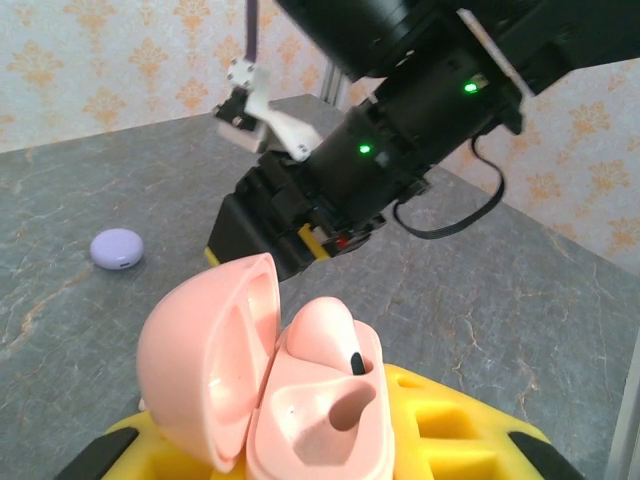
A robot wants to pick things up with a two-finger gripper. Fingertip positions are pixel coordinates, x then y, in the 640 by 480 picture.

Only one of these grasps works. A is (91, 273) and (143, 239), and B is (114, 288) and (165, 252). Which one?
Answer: A

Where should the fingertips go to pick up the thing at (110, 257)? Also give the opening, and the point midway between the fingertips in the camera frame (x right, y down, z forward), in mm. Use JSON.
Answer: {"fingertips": [[79, 260], [154, 250]], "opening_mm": 70, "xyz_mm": [-200, 14, 398]}

